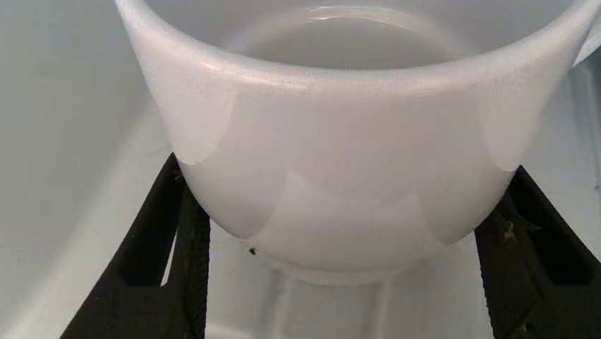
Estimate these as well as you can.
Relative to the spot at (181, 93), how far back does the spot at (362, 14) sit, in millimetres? It's 56 millimeters farther away.
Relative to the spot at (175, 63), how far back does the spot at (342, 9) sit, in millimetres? It's 61 millimeters farther away.
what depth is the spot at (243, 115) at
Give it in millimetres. Estimated at 62 millimeters.
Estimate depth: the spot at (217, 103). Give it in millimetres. It's roughly 63 millimeters from the lens.
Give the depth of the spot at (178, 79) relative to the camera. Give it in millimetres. It's 65 millimeters away.
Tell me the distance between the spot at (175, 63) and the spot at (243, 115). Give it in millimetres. Close to 12 millimeters.
